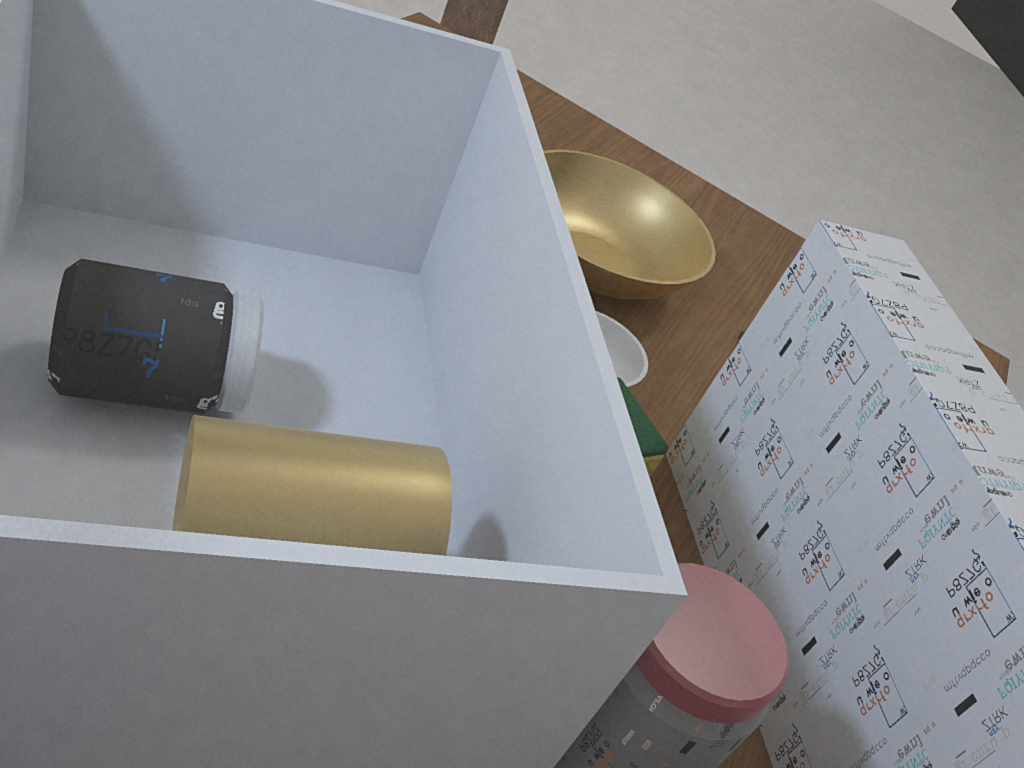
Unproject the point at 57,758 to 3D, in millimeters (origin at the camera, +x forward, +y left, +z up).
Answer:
(339, 151, -125)

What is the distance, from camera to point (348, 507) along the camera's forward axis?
404 mm

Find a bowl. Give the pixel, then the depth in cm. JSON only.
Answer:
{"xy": [628, 228], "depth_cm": 82.1}

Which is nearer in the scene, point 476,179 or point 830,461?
point 830,461

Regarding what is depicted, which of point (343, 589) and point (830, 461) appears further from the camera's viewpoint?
point (830, 461)

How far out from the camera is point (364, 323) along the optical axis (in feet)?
2.08

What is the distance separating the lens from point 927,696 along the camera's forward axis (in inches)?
16.41

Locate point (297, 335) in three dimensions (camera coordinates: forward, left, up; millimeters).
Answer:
(605, 128, 29)

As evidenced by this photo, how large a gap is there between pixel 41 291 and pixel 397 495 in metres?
0.27

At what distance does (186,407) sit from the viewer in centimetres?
50.8

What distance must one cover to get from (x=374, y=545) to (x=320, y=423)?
0.545ft

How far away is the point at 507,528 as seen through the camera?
467 mm

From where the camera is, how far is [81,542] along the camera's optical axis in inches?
10.46

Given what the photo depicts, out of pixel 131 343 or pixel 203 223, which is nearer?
pixel 131 343

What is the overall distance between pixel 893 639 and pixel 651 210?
459mm

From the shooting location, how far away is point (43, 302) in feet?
1.81

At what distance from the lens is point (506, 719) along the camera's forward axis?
368mm

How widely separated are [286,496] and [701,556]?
285 millimetres
